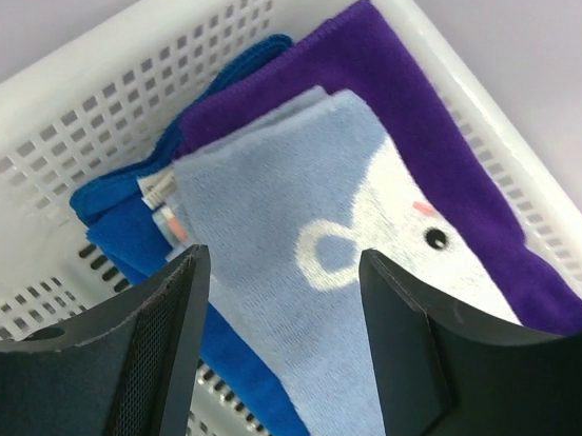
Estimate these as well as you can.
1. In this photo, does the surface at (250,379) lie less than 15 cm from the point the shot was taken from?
No.
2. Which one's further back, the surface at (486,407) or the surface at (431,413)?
The surface at (431,413).
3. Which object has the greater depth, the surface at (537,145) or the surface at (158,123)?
The surface at (537,145).
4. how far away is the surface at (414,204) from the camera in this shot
22.8 cm.
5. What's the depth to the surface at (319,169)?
20.8 cm.
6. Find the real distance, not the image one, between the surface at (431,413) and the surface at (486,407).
2.3 cm.
